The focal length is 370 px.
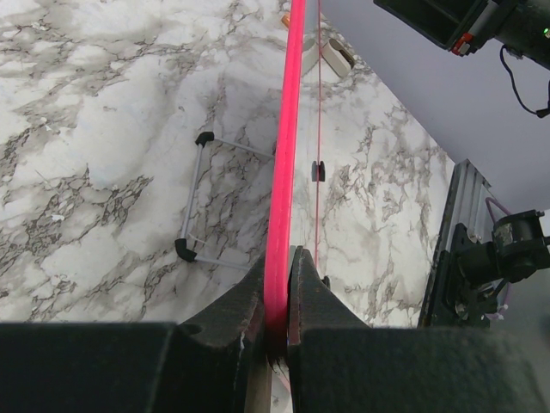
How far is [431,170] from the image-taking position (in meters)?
0.72

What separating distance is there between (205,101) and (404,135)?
0.42 m

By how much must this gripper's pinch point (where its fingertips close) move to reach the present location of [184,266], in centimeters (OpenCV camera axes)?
(-8.9, 3.6, 20.8)

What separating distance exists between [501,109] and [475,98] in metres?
0.06

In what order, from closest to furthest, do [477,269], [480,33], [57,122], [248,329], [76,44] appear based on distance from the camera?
[248,329] → [480,33] → [57,122] → [76,44] → [477,269]

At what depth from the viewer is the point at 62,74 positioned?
0.38 m

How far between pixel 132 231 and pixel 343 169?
325 mm

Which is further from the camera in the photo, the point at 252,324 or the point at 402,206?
the point at 402,206

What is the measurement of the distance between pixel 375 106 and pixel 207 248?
1.553 feet

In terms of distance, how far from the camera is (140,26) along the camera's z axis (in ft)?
1.50

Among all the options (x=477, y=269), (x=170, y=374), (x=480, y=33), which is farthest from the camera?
(x=477, y=269)

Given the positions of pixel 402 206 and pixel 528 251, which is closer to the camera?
pixel 528 251

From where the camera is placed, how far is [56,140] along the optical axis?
34.4 centimetres

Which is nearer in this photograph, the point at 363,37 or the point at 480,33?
the point at 480,33

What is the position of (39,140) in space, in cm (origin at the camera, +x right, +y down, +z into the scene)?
(-20.4, -5.7, 33.7)

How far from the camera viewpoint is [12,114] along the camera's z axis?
33.4 centimetres

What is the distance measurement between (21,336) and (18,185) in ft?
1.09

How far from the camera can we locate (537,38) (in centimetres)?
29.7

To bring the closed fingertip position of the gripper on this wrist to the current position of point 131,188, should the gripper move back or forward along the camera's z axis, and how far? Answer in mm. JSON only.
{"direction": "forward", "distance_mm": 213}

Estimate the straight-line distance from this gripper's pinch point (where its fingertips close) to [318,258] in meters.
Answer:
0.31

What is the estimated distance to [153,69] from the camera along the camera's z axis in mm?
440

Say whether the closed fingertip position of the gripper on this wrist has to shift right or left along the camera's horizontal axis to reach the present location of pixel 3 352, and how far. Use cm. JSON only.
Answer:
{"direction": "left", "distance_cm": 2.8}

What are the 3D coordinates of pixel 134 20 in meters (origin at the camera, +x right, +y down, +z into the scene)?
(-0.167, -0.223, 0.456)

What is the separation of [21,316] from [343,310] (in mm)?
280

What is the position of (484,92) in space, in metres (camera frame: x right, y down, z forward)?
(0.426, -0.232, 0.722)

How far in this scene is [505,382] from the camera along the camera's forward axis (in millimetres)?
30

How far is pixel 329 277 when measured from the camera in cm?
44.9
